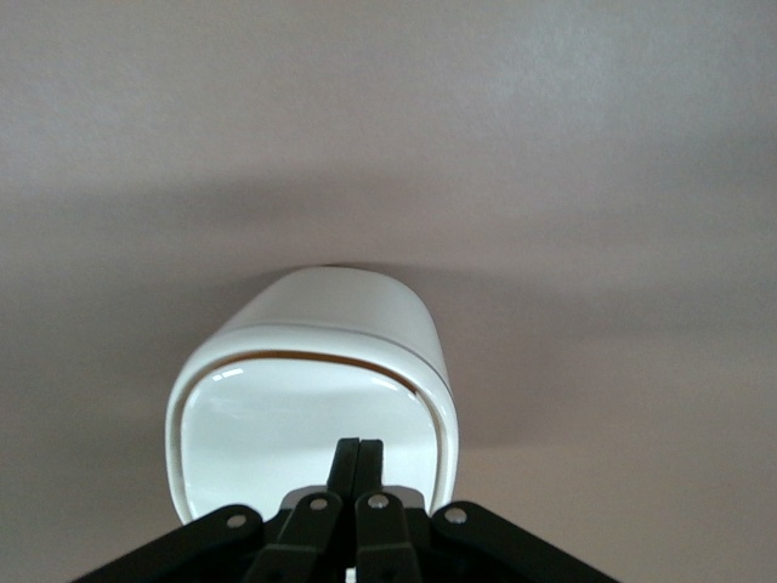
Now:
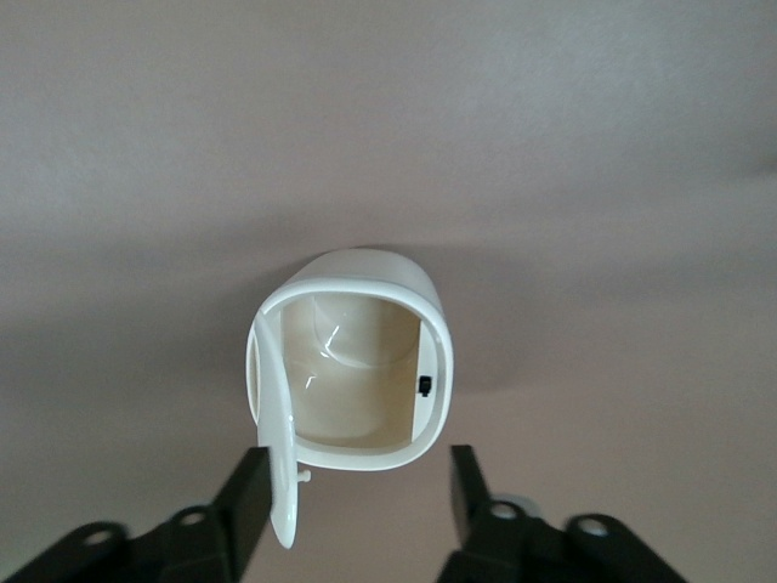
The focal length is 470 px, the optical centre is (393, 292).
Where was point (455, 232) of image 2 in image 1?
[467, 256]
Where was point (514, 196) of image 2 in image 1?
[546, 216]
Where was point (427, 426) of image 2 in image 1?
hidden
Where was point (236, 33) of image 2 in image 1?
out of view
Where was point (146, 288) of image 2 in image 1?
[64, 292]
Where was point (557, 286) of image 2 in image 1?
[587, 333]
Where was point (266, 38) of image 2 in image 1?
out of view
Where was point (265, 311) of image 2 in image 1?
[192, 369]
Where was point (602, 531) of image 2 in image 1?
on the gripper
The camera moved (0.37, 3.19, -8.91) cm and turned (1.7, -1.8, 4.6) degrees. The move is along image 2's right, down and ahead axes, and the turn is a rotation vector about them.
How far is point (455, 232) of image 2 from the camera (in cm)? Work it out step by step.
In image 1: (467, 256)
Lens distortion: small
With the camera's turn undone = (467, 256) rotated by (-1.7, 1.8, -4.6) degrees = (479, 263)
Disparity in y = 263 - 232 = 31 px
Pixels from centre = 263 - 292 = -29 px
Depth = (focal length * move down - pixels from centre * move ahead) / disparity = (470 * 3.19 - (-29) * (-8.91)) / 31 = (1499.3 - 258.39) / 31 = 1240.91 / 31 = 40.0 cm
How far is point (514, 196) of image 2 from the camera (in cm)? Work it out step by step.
In image 1: (546, 216)
Lens distortion: small
With the camera's turn undone = (546, 216) rotated by (-1.7, 1.8, -4.6) degrees = (556, 217)
Disparity in x = 556 - 514 = 42 px
Pixels from centre = 556 - 393 = 163 px
Depth = (focal length * move right - pixels from centre * move ahead) / disparity = (470 * 0.37 - 163 * (-8.91)) / 42 = (173.9 - (-1452.33)) / 42 = 1626.23 / 42 = 38.7 cm
